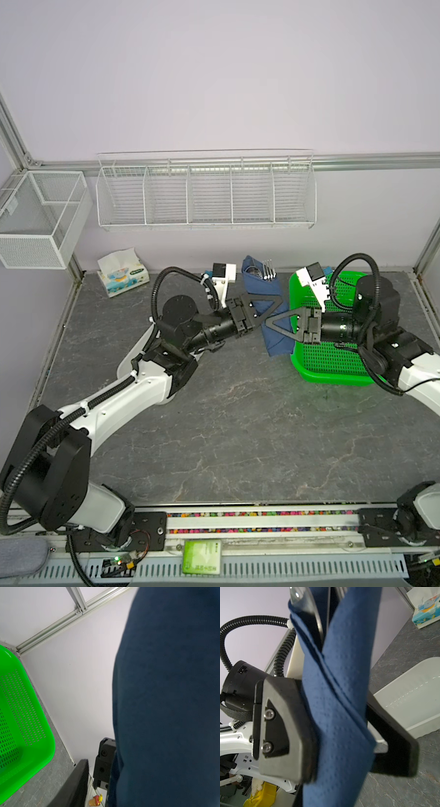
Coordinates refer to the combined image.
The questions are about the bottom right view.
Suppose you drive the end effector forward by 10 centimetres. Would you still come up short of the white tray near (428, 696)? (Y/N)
Y

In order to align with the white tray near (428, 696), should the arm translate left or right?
I'm going with right.

